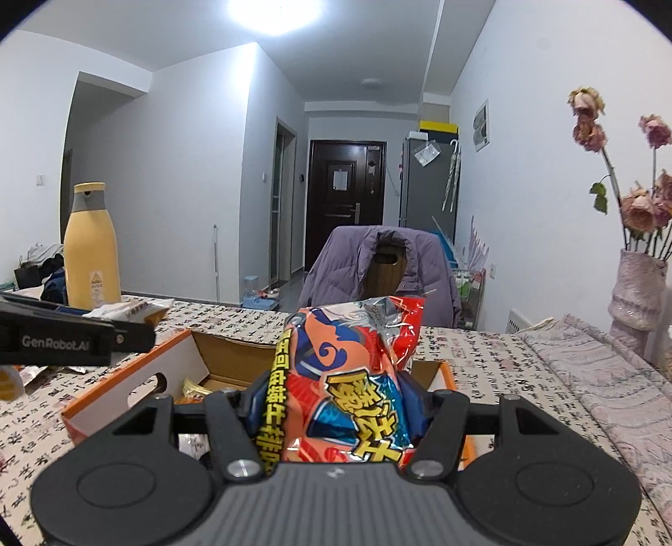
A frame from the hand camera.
Let me know whether point [542, 81] is farther from the camera than 40 centimeters.
Yes.
Answer this for the image: point [430, 270] closer to the camera than point [464, 191]?
Yes.
Which lies at a shorter distance from the camera: point [390, 288] or point [294, 253]?
Point [390, 288].
depth check: point [87, 335] vs point [486, 209], which is farther
Point [486, 209].
Measure the straight-line distance from point [390, 288] to point [87, 335].
113.3 centimeters.
